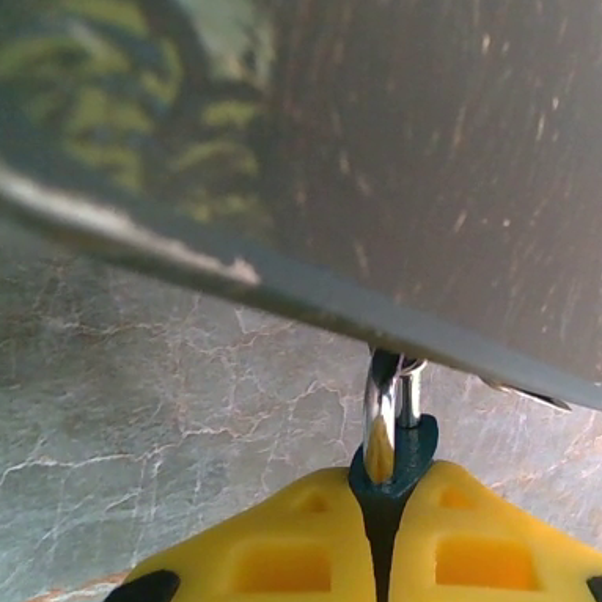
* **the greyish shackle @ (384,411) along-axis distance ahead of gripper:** 0.6 centimetres
